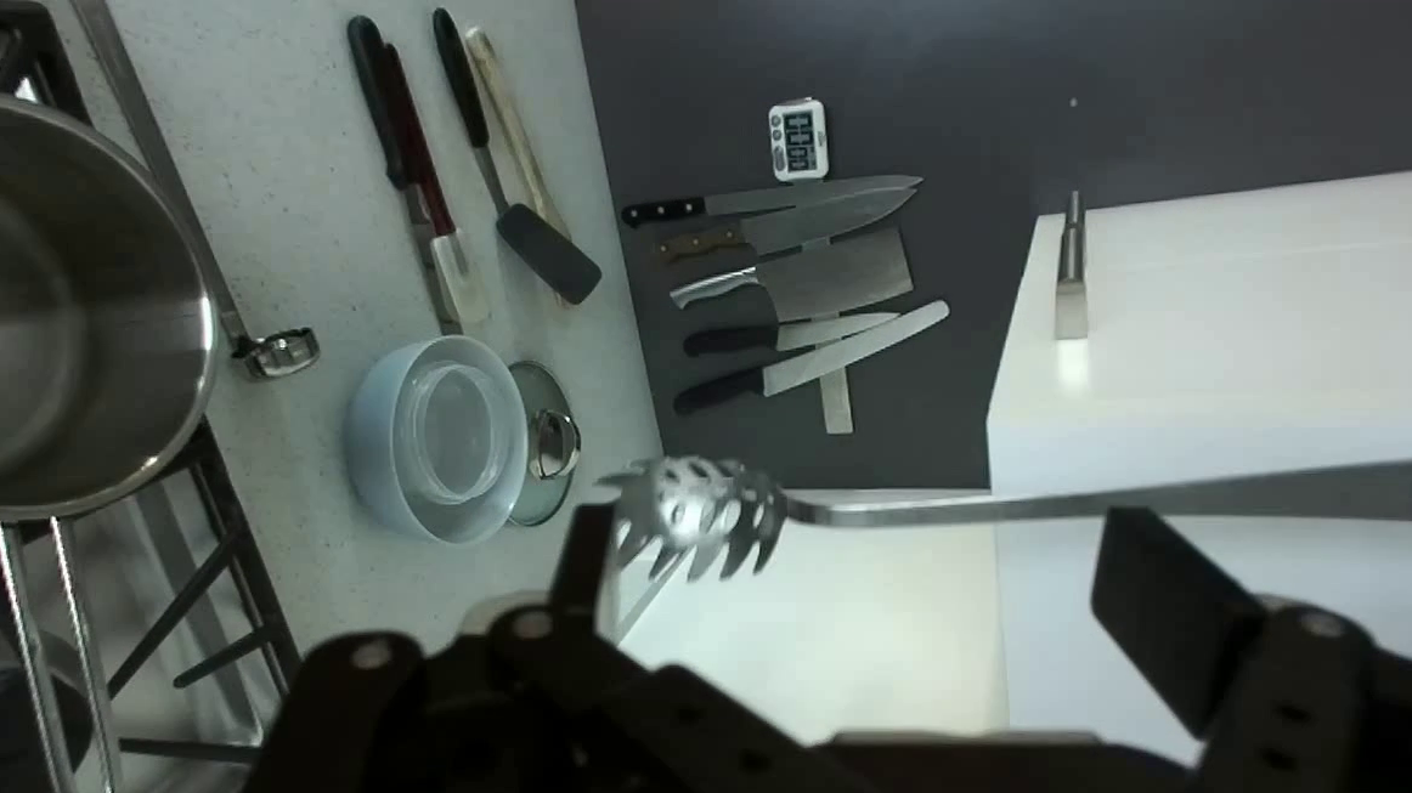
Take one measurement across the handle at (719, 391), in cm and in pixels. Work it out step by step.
True size ~ 13.0 cm
Endpoints: (673, 404), (764, 379)
Apparent size = sqrt((764 - 673)**2 + (404 - 379)**2) = 94 px
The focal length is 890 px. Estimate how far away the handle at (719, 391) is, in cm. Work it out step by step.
Distance = focal length * true size / apparent size = 890 * 13.0 / 94 = 123.1 cm
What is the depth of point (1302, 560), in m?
0.392
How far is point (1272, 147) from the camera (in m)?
0.884
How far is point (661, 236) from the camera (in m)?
1.132
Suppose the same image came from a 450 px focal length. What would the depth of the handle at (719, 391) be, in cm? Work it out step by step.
Distance = focal length * true size / apparent size = 450 * 13.0 / 94 = 62.2 cm
